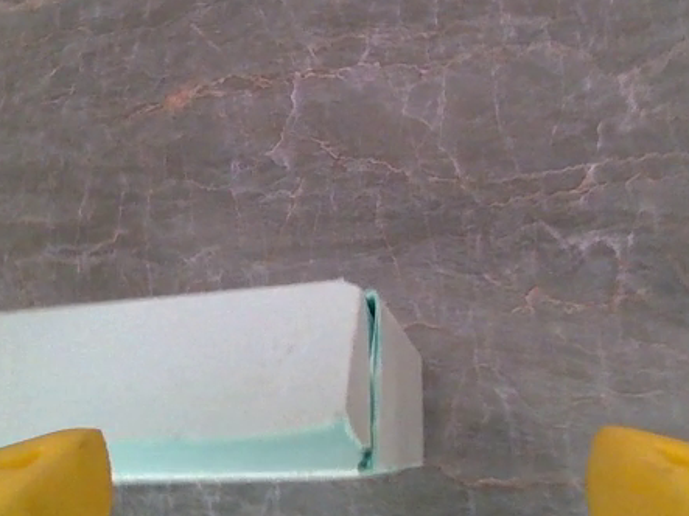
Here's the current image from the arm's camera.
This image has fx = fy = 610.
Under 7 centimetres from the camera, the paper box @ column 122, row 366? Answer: no
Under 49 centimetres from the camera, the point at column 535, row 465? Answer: yes
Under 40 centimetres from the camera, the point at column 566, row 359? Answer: yes
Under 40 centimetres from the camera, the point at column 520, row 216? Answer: yes
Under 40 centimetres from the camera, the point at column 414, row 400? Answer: yes
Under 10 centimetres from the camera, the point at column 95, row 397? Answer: no
